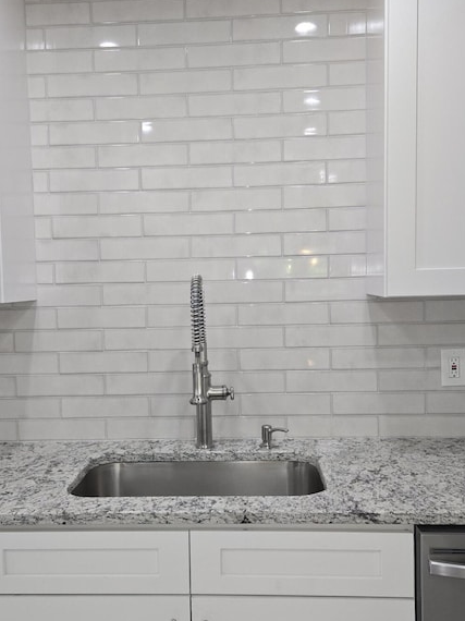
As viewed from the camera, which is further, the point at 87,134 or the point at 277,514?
the point at 87,134

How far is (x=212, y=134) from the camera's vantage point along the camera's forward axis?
2229mm

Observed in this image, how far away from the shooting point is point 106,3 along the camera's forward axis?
7.26ft

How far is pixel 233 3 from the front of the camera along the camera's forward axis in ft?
7.23

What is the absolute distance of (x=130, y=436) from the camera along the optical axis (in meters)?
2.28

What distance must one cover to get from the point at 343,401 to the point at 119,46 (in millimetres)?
1445

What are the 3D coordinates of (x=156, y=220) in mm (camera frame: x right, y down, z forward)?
(-265, -312, 2246)

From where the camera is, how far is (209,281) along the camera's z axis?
2251 mm

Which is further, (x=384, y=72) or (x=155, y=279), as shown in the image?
(x=155, y=279)

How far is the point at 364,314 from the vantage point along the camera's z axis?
2249 mm

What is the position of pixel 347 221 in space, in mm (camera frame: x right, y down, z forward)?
(393, -303, 2230)

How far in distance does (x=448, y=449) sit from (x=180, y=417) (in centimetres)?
90

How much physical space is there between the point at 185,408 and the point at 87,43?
4.29 ft

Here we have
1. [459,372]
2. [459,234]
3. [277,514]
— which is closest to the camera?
[277,514]

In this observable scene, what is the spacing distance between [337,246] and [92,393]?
997mm

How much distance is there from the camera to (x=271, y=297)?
225 cm

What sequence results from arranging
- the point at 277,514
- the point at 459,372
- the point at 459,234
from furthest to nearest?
the point at 459,372 > the point at 459,234 > the point at 277,514

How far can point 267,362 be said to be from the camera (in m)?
2.26

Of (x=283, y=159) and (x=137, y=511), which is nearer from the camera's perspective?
(x=137, y=511)

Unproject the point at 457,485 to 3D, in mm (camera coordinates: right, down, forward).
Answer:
(601, 467, 1757)

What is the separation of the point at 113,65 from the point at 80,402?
1.18 m

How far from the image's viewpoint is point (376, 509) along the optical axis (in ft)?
5.29

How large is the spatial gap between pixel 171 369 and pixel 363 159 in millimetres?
976
